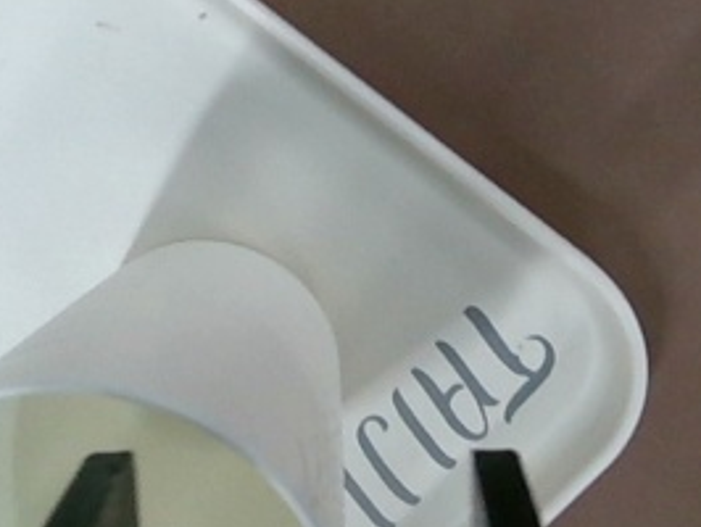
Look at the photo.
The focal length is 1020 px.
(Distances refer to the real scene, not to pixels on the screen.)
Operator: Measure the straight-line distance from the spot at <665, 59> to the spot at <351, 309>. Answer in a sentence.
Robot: Going straight from the spot at <665, 59> to the spot at <351, 309> covers 8.6 centimeters.
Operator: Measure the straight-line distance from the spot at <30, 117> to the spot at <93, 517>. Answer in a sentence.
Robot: Going straight from the spot at <30, 117> to the spot at <93, 517> covers 10.6 centimeters.
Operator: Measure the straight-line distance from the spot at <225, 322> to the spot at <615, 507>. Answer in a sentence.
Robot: Going straight from the spot at <225, 322> to the spot at <615, 507> covers 11.2 centimeters.
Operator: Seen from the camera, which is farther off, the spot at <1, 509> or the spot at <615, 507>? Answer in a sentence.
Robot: Of the two, the spot at <1, 509> and the spot at <615, 507>, the farther is the spot at <615, 507>.
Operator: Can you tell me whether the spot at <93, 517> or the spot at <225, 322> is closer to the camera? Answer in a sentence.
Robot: Of the spot at <93, 517> and the spot at <225, 322>, the lower depth value goes to the spot at <93, 517>.
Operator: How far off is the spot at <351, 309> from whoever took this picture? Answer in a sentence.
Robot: Relative to the camera, the spot at <351, 309> sits at a depth of 22.8 centimeters.
